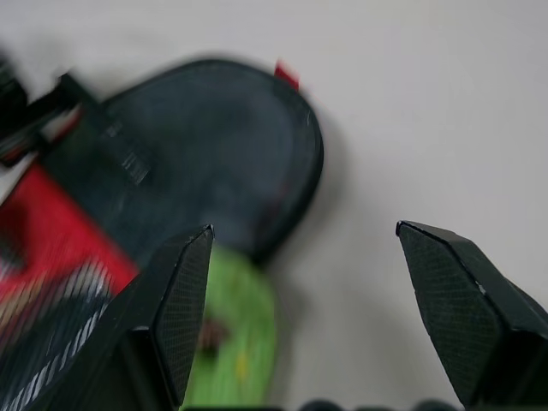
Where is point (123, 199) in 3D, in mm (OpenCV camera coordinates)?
(-87, -3, 200)

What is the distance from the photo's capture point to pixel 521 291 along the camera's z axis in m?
0.067

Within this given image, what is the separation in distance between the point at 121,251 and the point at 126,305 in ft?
0.438

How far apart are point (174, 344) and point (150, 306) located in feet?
0.034

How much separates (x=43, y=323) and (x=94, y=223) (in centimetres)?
5.8

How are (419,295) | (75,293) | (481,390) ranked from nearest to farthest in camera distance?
(481,390)
(419,295)
(75,293)

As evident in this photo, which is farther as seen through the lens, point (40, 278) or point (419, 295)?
point (40, 278)

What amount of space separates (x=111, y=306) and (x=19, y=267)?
0.171 m

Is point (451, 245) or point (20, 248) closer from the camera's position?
point (451, 245)

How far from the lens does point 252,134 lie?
0.213 m

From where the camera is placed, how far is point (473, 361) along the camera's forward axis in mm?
67

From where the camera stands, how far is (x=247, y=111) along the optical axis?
8.82 inches

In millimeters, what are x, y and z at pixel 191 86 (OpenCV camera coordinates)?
(-57, -86, 243)

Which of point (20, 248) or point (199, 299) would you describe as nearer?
point (199, 299)

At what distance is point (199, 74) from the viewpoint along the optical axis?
248mm

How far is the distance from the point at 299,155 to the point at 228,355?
0.116 meters

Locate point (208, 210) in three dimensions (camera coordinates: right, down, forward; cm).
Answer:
(-3.4, 0.3, 18.9)

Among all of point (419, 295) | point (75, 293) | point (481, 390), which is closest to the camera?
point (481, 390)

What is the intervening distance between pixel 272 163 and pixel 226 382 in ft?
0.384

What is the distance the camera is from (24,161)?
0.224 meters

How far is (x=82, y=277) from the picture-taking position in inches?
7.18

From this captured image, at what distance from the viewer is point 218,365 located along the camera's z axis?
14.3 centimetres

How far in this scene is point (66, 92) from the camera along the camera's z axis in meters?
0.215
